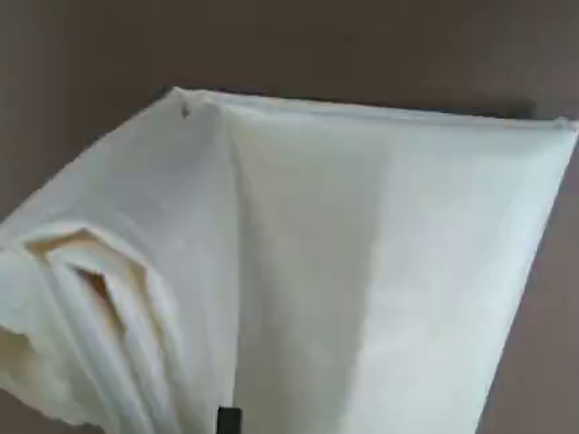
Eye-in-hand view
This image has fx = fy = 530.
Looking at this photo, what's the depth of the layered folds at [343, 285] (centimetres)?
27.1 centimetres.
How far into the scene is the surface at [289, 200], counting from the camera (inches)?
10.0 inches.
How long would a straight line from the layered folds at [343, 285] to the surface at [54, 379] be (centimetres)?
17.6 centimetres.
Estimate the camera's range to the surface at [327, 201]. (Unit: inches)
10.1 inches.
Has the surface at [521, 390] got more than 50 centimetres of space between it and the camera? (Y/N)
N.
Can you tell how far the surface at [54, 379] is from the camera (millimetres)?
116 millimetres.
